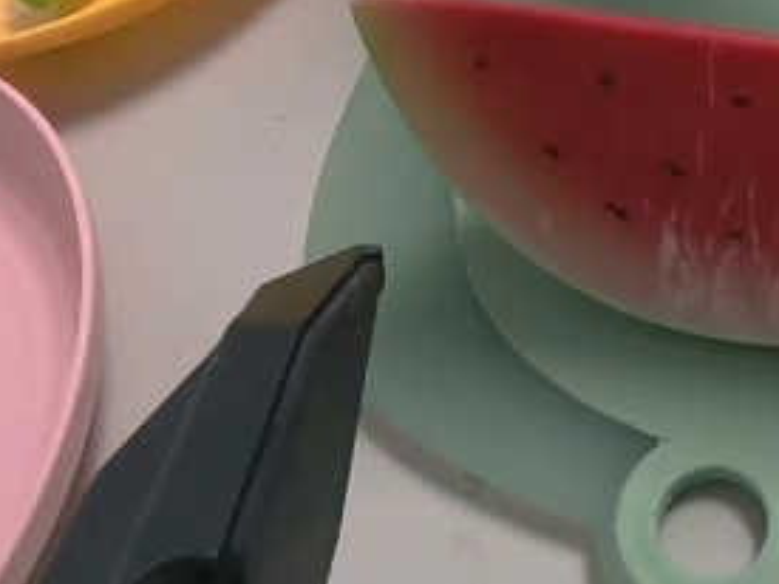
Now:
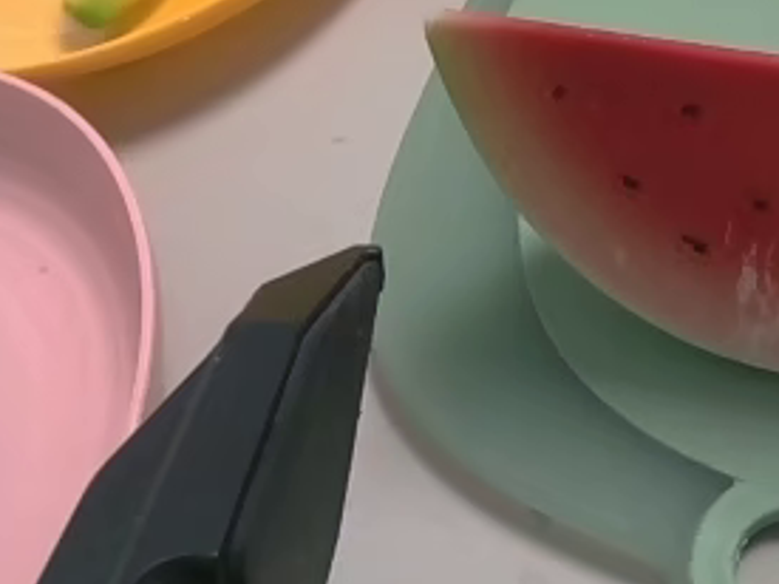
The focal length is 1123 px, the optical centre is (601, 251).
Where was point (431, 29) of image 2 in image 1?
[355, 3]
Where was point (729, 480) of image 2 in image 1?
[653, 440]
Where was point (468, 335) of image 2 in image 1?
[406, 306]
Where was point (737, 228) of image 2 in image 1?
[656, 195]
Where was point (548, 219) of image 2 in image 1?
[476, 190]
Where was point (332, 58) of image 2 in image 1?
[276, 37]
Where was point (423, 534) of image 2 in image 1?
[361, 498]
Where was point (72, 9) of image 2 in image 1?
out of view
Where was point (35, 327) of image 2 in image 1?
out of view
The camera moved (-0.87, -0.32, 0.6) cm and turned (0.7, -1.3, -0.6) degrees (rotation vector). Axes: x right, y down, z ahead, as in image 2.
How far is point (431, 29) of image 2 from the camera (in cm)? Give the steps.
Match in image 1: (355, 3)
Lens distortion: small
With the camera's turn undone = (355, 3) rotated by (-0.7, 1.3, 0.6) degrees = (385, 16)
Shift in x = 385 - 431 = -46 px
Pixels from centre = 385 - 601 = -216 px
Depth = (focal length × move right - pixels from centre × move ahead) / shift = (1123 × (-0.87) - (-216) × 0.6) / (-46) = (-977.01 - (-129.6)) / (-46) = -847.41 / (-46) = 18.4 cm
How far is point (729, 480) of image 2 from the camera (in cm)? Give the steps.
Match in image 1: (653, 440)
Lens distortion: small
With the camera's turn undone = (653, 440) rotated by (-0.7, 1.3, 0.6) degrees = (677, 455)
Shift in x = 677 - 729 = -52 px
Pixels from centre = 677 - 601 = 76 px
Depth = (focal length × move right - pixels from centre × move ahead) / shift = (1123 × (-0.87) - 76 × 0.6) / (-52) = (-977.01 - 45.6) / (-52) = -1022.61 / (-52) = 19.7 cm
